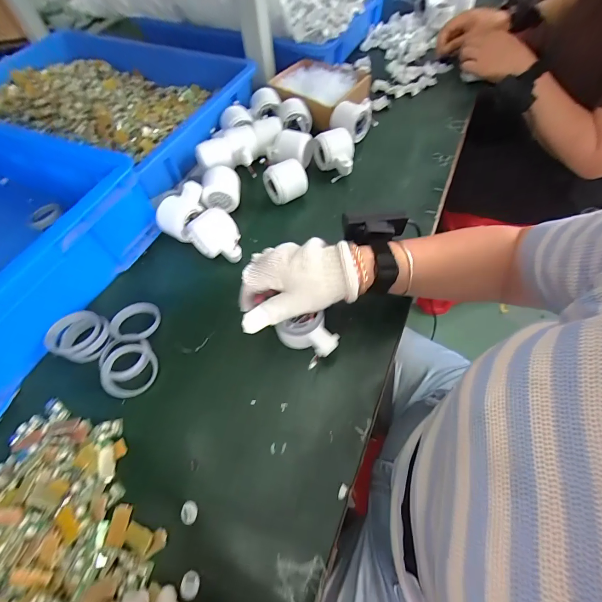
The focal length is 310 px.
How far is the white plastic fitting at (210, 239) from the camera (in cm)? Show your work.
Endpoints: (187, 236), (240, 236)
Physical size ≈ 7.7 cm
Size in the image = 240 - 187 = 53 px
Depth = focal length × physical size / size in the image = 310 × 7.7 / 53 = 45.0 cm
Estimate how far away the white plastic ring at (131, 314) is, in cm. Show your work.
Endpoints: (110, 321), (161, 321)
Physical size ≈ 6.7 cm
Size in the image = 161 - 110 = 51 px
Depth = focal length × physical size / size in the image = 310 × 6.7 / 51 = 40.7 cm
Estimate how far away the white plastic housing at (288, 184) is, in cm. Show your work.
Endpoints: (265, 190), (306, 174)
Physical size ≈ 7.1 cm
Size in the image = √((306 - 265)² + (190 - 174)²) = 44 px
Depth = focal length × physical size / size in the image = 310 × 7.1 / 44 = 50.0 cm
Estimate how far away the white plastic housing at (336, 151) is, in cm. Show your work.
Endpoints: (334, 128), (334, 182)
Physical size ≈ 9.3 cm
Size in the image = 182 - 128 = 54 px
Depth = focal length × physical size / size in the image = 310 × 9.3 / 54 = 53.4 cm
